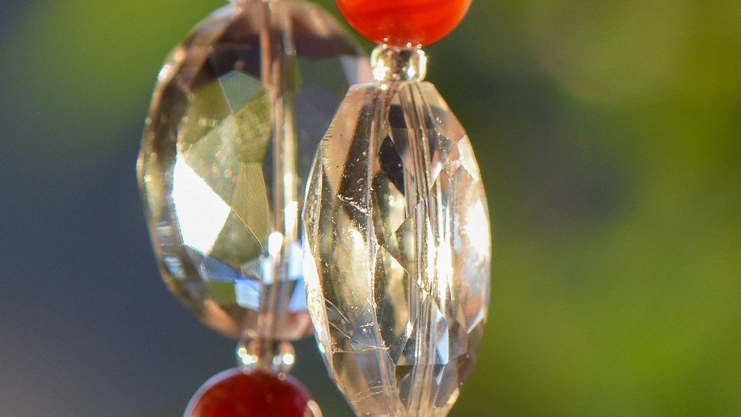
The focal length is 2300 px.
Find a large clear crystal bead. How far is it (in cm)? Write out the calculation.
Pixel: (243, 160)
Endpoints: (218, 329), (269, 0)
Size in pixels = sqrt((269 - 218)**2 + (329 - 0)**2) = 333 px
True size ~ 1.9 cm
Distance from the camera = focal length * true size / size in pixels = 2300 * 1.9 / 333 = 13.1 cm
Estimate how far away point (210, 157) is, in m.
0.128
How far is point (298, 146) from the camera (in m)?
0.129
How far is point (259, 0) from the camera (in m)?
0.133
